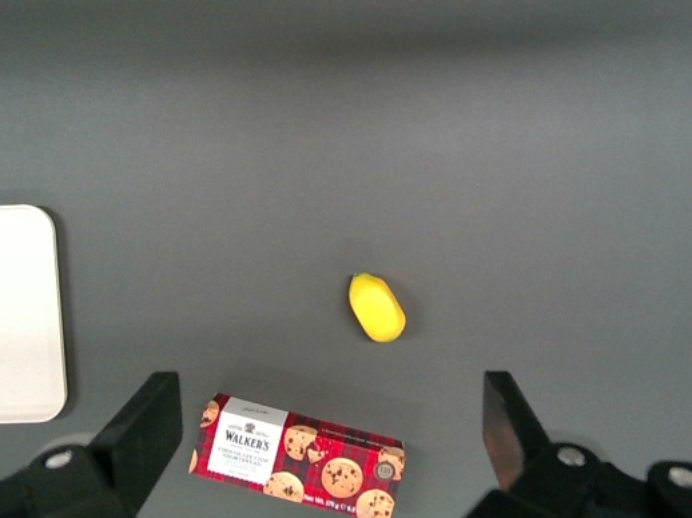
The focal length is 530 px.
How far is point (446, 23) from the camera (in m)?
0.578
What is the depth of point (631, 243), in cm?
58.0
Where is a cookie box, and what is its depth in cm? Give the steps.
Pixel: (277, 453)
Opposite edges: (200, 433), (398, 484)
Span in the image = sqrt((398 - 200)**2 + (484 - 433)**2) = 204 px
Actual span ~ 21.1 cm
Distance from the camera = focal length * actual span / span in the image = 530 * 21.1 / 204 = 54.8 cm
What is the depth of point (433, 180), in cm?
58.7
